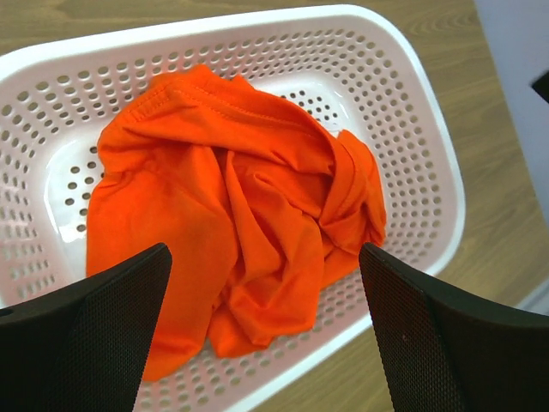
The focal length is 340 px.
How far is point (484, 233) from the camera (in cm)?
45.0
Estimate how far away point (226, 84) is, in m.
0.227
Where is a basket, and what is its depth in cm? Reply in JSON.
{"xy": [338, 60], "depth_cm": 32.4}
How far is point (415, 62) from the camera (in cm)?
29.8
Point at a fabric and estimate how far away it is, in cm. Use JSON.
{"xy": [263, 205], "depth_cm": 24.3}
